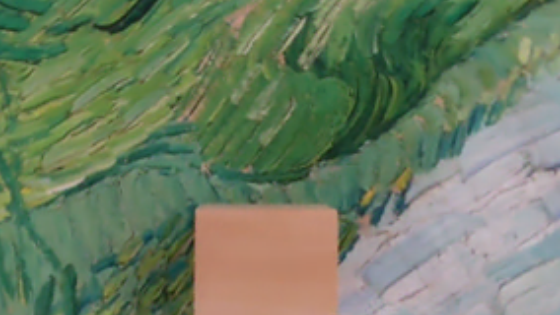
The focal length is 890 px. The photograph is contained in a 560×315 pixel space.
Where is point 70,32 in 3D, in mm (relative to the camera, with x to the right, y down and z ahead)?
(-103, -61, 431)

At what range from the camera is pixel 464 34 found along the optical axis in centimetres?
44.0

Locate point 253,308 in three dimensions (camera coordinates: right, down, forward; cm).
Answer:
(-1.1, 6.3, 37.8)

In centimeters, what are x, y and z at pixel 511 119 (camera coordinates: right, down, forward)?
(11.3, -1.9, 44.1)

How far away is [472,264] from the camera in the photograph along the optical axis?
0.44 m

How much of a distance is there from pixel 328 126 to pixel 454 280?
9.6 centimetres

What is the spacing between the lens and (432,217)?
440mm

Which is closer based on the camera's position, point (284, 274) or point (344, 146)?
point (284, 274)

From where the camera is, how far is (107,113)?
432 millimetres

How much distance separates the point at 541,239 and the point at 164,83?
0.652ft

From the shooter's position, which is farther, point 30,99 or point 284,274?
point 30,99

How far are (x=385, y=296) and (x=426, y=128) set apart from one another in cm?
8.4

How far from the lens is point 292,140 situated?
0.44 m

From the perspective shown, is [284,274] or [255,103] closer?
[284,274]

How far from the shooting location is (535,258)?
1.448 feet

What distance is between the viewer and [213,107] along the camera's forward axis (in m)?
0.43

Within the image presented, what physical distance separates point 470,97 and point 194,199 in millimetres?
145

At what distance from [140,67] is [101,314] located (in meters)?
0.12

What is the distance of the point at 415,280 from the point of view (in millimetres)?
439

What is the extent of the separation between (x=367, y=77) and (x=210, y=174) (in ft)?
0.30

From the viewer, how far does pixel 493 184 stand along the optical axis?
441 millimetres
